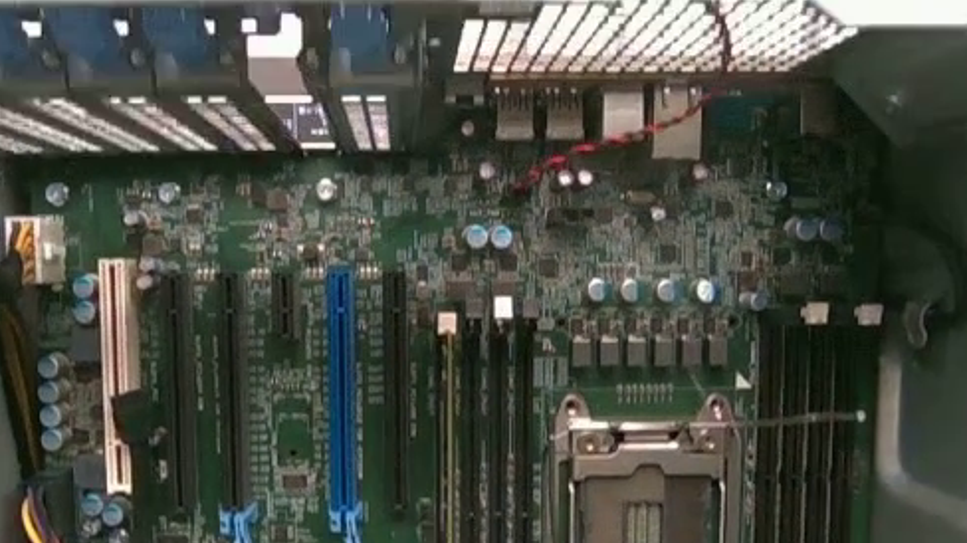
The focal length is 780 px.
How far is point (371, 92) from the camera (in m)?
0.194
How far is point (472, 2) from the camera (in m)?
0.145
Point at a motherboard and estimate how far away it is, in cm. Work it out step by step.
Location: (569, 389)
Edge pixels: (45, 435), (861, 373)
Apparent span = √((861 - 45)² + (435 - 373)²) = 818 px
Actual span ≈ 31.2 cm
Distance = focal length × actual span / apparent span = 780 × 31.2 / 818 = 29.8 cm
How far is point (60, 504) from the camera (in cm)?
28.5
